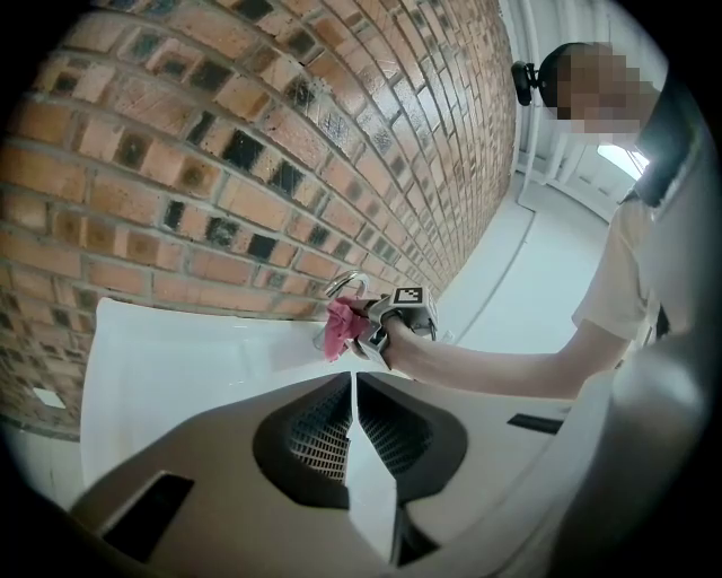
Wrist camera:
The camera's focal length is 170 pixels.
Of pixel (329, 264) and pixel (466, 316), the lower depth value goes to pixel (329, 264).
Of pixel (388, 349) and the cloth @ (337, 331), the camera is farther from the cloth @ (337, 331).
Looking through the camera, pixel (371, 199) is about 36.6 cm away.
Pixel (234, 259) appears at a camera distance of 25.4 cm.
The range from the camera to pixel (316, 190) is 27.6 cm.
